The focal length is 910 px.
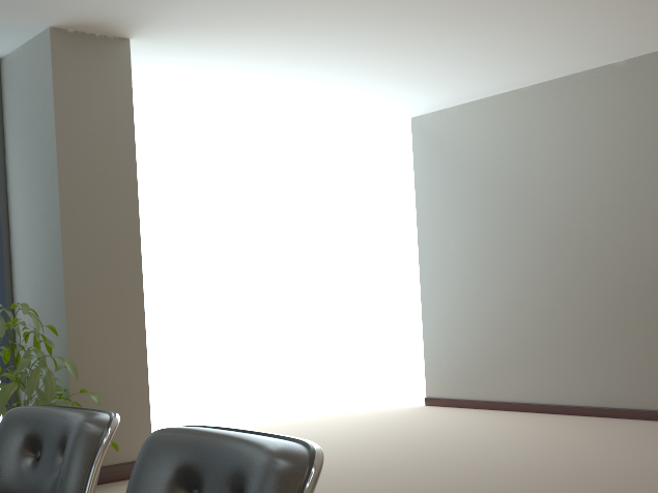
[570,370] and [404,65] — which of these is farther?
[570,370]

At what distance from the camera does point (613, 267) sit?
8.12m

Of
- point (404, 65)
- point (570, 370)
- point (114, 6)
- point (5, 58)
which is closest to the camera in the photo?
point (114, 6)

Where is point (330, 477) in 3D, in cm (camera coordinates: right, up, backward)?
(1, -149, -582)

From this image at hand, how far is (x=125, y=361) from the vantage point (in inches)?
241

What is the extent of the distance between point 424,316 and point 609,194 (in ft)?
7.88

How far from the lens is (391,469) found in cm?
603

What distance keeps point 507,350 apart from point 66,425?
6.97 meters

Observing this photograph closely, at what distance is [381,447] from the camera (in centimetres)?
696

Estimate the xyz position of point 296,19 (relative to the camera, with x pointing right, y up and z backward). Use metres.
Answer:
(-0.22, 1.52, -6.26)

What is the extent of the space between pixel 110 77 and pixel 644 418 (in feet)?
16.9

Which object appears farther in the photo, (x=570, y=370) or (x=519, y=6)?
(x=570, y=370)

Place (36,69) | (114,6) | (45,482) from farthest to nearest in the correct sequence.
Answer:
1. (36,69)
2. (114,6)
3. (45,482)

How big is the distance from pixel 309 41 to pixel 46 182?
7.15ft

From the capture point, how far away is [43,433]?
253cm

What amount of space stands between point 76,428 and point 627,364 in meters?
6.57

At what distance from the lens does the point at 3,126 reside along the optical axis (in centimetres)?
657

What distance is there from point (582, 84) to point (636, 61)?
0.51 metres

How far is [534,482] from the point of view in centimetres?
545

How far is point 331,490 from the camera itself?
17.8 ft

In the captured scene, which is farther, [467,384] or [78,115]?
[467,384]

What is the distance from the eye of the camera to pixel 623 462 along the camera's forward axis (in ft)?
19.6

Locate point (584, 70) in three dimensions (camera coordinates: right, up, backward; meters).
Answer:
(2.22, 1.52, -8.36)
